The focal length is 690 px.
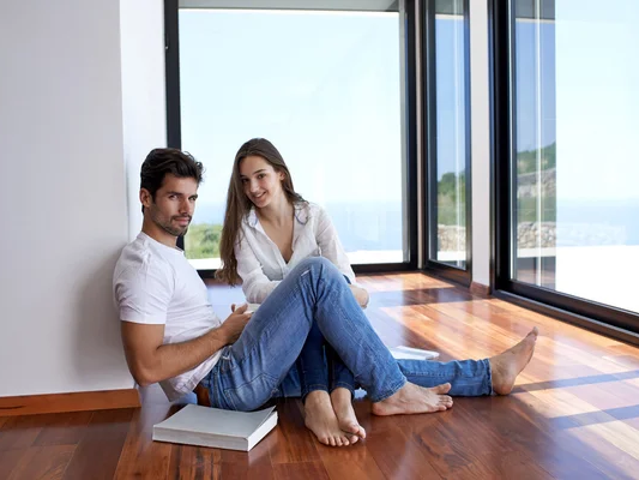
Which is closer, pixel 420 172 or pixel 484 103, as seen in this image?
pixel 484 103

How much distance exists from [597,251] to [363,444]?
2042mm

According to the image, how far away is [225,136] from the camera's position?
570cm

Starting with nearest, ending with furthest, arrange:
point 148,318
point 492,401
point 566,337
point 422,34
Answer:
1. point 148,318
2. point 492,401
3. point 566,337
4. point 422,34

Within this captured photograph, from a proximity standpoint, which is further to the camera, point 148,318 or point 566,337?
point 566,337

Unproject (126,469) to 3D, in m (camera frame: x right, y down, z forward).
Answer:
(-0.45, 0.54, 1.61)

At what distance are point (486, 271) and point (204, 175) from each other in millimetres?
2459

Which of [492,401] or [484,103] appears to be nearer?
[492,401]

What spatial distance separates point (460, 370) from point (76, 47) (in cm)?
152

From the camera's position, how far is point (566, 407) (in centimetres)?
200

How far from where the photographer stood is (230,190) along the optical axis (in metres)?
2.52

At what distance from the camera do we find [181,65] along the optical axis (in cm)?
563

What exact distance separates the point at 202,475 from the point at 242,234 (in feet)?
3.43

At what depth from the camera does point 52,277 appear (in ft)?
6.85

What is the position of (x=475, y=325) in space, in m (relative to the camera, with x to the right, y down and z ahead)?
(0.75, 0.41, 3.30)

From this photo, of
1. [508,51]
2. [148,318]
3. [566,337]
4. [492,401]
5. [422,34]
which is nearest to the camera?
[148,318]

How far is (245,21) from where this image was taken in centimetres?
568

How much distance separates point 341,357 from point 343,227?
4.05m

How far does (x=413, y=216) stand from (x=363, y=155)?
67 cm

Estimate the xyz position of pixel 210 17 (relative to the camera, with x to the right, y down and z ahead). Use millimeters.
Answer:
(-893, -1822, 5644)

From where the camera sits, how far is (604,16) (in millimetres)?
3142

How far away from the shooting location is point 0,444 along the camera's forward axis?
5.96 ft

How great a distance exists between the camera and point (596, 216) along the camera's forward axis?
10.8 ft
